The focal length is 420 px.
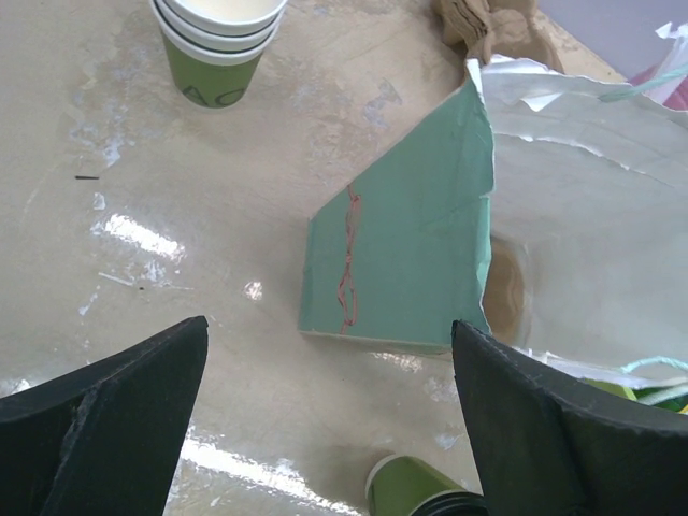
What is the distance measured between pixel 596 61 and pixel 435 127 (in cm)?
55.0

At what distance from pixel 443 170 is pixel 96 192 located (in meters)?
0.297

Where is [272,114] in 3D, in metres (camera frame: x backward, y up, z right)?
(-0.404, 0.142, -0.076)

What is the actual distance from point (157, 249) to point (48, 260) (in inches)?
3.07

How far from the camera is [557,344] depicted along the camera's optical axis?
1.220ft

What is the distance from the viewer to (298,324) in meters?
0.382

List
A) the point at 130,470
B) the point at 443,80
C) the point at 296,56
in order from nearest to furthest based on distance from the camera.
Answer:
1. the point at 130,470
2. the point at 296,56
3. the point at 443,80

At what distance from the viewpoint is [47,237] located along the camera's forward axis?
32.4 cm

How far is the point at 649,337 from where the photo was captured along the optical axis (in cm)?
29.7

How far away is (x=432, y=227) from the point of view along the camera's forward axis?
0.593 feet

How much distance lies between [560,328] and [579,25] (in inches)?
17.54

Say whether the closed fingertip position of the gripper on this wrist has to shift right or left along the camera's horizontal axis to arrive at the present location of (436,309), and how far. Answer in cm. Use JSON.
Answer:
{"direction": "right", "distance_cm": 4.3}

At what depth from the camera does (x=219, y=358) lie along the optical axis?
35.5 centimetres

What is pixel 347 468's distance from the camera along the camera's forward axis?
1.241 feet

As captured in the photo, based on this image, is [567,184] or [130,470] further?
[567,184]

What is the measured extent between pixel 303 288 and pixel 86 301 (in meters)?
0.175

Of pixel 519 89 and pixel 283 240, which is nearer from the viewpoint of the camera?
pixel 519 89

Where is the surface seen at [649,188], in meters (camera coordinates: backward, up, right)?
(-0.262, 0.046, 0.189)

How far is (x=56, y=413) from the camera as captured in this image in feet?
0.235

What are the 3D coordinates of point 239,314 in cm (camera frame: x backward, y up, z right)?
(-36.6, -4.6, -9.8)

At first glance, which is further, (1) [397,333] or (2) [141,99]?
(2) [141,99]

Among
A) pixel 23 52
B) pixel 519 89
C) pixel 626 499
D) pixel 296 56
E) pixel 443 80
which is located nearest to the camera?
pixel 626 499

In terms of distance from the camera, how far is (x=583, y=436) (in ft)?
0.219

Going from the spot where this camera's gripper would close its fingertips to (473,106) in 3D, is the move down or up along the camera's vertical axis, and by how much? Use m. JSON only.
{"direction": "up", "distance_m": 0.084}

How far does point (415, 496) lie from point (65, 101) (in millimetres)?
409

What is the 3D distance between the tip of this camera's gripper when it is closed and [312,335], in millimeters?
243

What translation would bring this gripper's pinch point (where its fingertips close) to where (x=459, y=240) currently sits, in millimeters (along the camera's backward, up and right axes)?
(-13, 33, 50)
